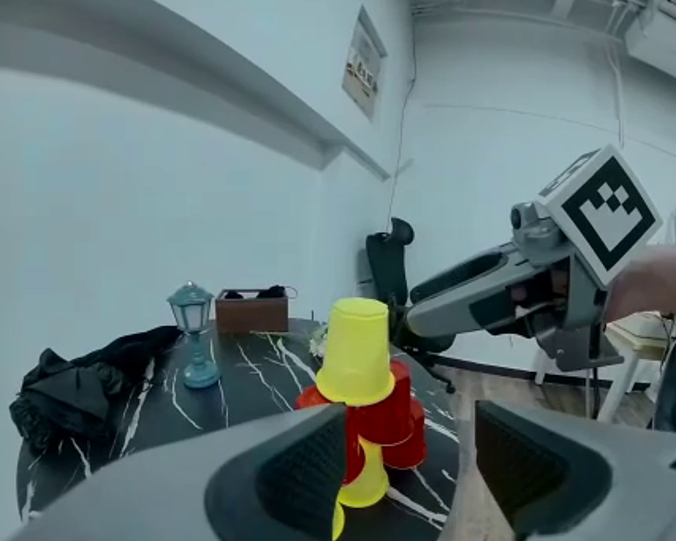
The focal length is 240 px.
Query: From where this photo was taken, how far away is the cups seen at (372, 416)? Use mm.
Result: 224 millimetres, roughly.
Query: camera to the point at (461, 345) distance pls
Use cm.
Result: About 164.2 centimetres.
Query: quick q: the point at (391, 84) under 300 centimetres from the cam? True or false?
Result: true
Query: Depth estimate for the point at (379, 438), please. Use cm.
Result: Close to 21.8 centimetres.
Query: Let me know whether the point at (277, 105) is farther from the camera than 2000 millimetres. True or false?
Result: false
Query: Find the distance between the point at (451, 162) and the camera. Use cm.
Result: It's roughly 155.4 centimetres from the lens.
